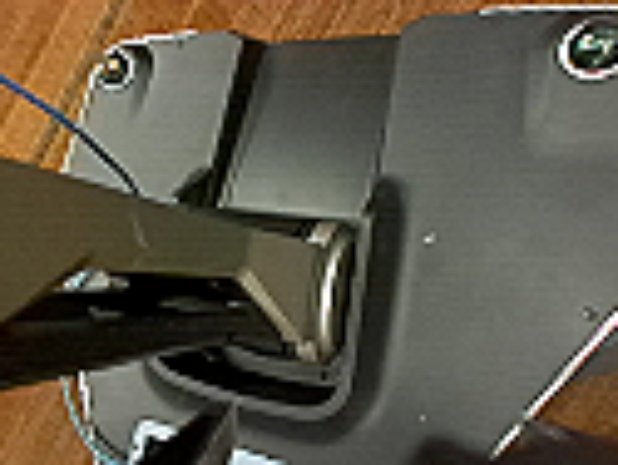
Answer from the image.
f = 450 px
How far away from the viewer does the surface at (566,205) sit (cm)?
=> Around 37.3 centimeters.
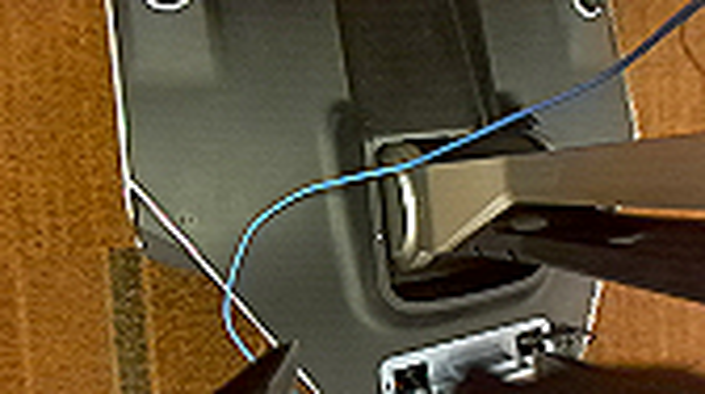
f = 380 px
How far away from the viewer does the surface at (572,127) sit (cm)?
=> Around 51.0 centimeters.
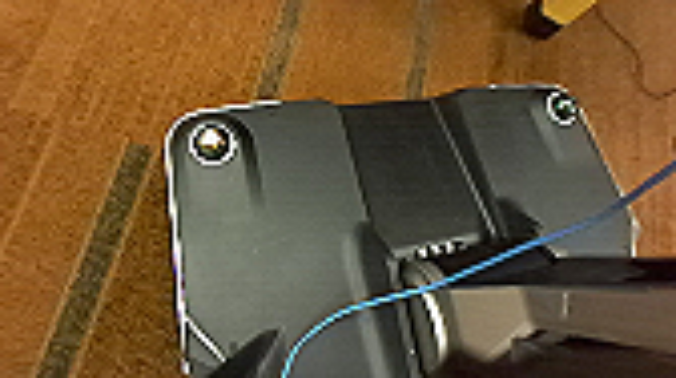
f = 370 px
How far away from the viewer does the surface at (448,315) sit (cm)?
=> Around 36.4 centimeters.
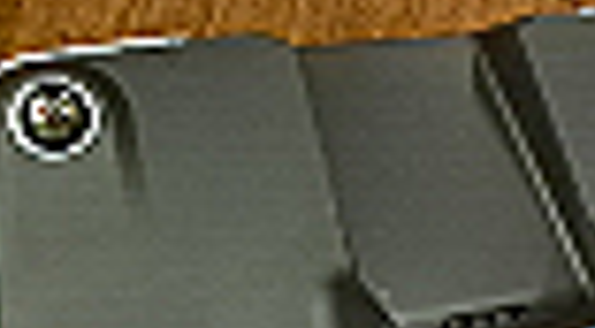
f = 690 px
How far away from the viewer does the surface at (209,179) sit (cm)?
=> Around 45.6 centimeters.
